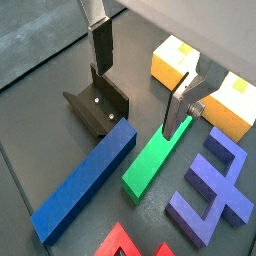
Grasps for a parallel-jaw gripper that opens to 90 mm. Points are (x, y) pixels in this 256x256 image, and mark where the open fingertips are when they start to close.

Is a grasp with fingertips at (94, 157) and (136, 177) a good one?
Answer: No

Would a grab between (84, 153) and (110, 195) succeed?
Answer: Yes

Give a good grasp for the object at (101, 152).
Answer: [[85, 153], [102, 205]]

